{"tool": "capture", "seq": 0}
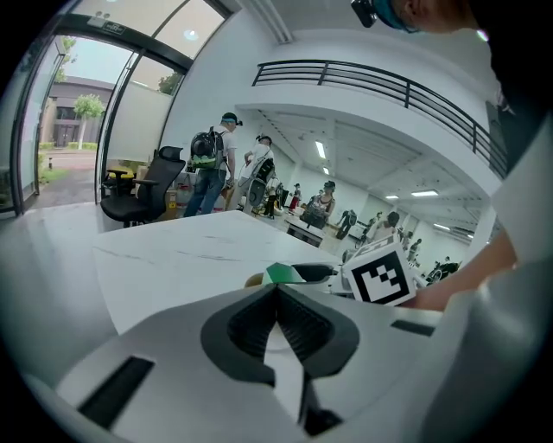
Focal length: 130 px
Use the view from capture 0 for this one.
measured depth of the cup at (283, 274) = 0.23m
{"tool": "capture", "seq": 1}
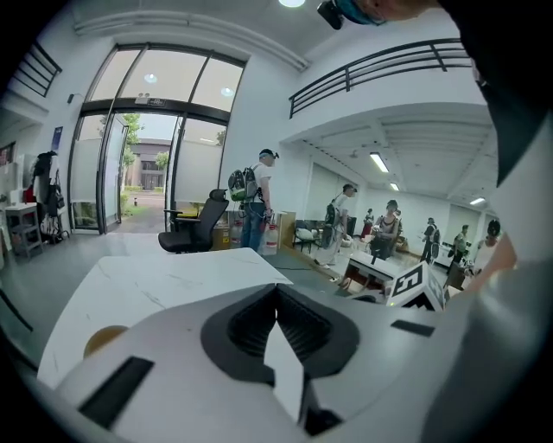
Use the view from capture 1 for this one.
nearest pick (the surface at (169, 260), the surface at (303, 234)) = The surface at (169, 260)
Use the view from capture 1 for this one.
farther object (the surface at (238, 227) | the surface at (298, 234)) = The surface at (298, 234)
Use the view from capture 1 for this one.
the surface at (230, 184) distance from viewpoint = 1.62m
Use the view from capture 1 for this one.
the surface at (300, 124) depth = 2.18m
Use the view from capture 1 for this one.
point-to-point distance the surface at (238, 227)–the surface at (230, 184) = 0.87m
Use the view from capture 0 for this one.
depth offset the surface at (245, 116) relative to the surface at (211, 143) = 1.32m
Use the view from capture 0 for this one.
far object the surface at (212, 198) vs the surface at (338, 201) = The surface at (338, 201)
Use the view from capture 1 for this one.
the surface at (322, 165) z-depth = 3.65m
